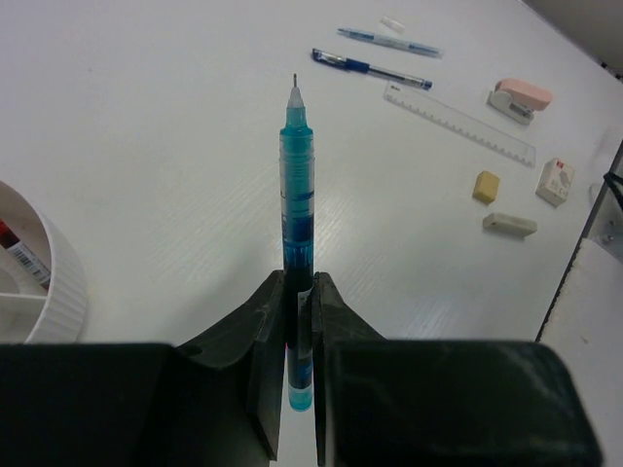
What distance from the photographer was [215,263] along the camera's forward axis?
32.8 centimetres

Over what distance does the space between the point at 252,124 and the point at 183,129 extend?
0.068 m

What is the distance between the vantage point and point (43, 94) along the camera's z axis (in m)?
0.344

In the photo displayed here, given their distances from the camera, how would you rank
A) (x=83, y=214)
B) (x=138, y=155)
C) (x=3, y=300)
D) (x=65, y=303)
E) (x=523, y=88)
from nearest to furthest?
(x=3, y=300)
(x=65, y=303)
(x=83, y=214)
(x=138, y=155)
(x=523, y=88)

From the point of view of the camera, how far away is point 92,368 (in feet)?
0.109

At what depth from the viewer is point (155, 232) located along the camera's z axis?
325 mm

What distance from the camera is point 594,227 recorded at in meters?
0.456

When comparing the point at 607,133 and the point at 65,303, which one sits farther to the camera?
the point at 607,133

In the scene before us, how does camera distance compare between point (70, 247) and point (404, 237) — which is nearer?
point (70, 247)

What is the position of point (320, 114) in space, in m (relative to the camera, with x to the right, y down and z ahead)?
(0.007, -0.136, 0.415)

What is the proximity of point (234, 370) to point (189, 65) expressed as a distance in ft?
1.345

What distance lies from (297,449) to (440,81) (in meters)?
0.447

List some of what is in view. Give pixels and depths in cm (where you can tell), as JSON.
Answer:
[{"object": "table", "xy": [146, 127], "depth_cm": 35.8}, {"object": "tan eraser", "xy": [485, 185], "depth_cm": 42.5}, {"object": "red pen", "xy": [22, 251], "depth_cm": 23.5}, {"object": "white tub", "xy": [58, 282], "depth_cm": 21.7}, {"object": "white eraser", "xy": [509, 224], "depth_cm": 40.5}, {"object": "clear ruler", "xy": [458, 122]}]

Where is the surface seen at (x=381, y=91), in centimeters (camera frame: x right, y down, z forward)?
(7.9, -17.4, 45.0)

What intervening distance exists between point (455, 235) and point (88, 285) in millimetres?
346

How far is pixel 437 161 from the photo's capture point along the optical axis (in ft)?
1.423

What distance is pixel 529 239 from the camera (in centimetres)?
42.6

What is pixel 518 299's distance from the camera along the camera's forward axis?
39.4 cm
